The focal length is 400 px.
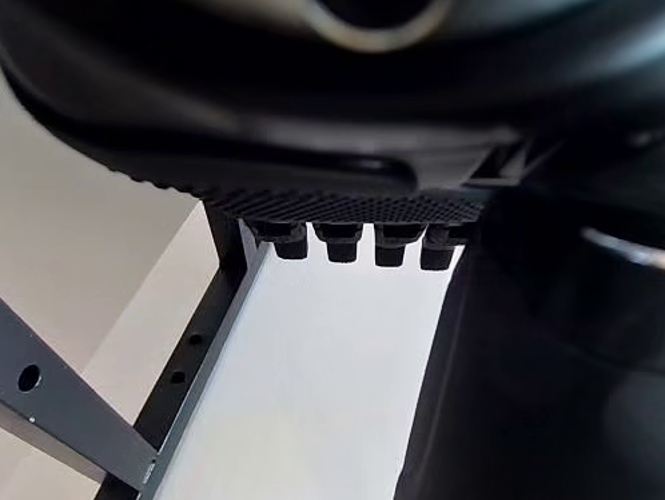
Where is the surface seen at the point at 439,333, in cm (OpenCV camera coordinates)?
(1.6, 1.3, 5.8)

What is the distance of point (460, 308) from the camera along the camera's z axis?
0.054 meters

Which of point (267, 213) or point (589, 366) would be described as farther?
point (267, 213)

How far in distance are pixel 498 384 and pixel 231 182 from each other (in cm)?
4.8

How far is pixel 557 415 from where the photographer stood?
0.037 m

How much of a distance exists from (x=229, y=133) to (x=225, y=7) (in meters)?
0.013

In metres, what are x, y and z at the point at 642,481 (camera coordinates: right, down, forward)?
(0.030, 0.022, 0.034)

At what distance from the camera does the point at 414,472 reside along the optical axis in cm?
5.2

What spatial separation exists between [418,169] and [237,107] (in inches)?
0.98

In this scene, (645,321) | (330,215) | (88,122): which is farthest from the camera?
(330,215)

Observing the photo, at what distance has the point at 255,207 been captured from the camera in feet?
0.287

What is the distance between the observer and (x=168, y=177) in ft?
0.212

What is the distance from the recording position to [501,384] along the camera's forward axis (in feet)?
0.143

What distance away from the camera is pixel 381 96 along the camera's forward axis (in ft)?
0.160

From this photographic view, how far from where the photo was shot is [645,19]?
37 mm

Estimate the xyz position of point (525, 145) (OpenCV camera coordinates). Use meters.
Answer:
(0.024, -0.013, 0.049)

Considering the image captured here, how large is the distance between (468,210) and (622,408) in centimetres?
4.5

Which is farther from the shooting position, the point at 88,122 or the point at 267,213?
the point at 267,213

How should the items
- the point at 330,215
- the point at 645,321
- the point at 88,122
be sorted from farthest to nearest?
the point at 330,215, the point at 88,122, the point at 645,321

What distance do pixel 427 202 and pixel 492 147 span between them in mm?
24

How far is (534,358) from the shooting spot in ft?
0.135
